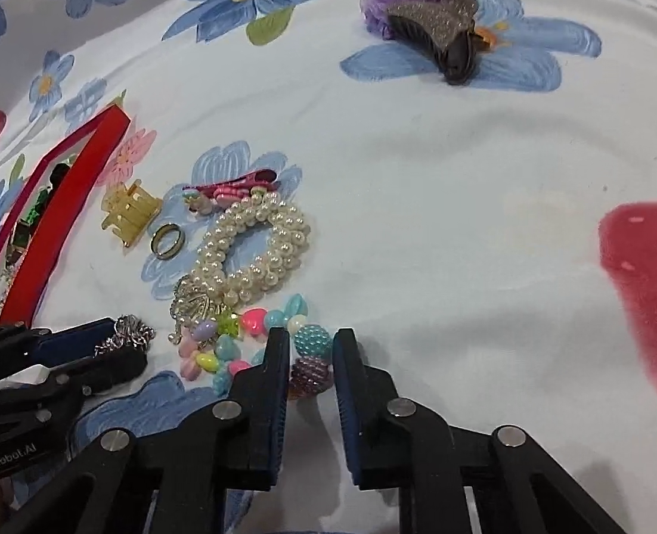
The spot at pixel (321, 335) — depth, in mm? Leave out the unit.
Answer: 134
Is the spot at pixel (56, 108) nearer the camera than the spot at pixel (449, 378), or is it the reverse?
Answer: spot at pixel (449, 378)
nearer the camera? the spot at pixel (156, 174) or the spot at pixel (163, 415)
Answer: spot at pixel (163, 415)
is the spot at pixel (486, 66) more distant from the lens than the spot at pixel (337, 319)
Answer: yes
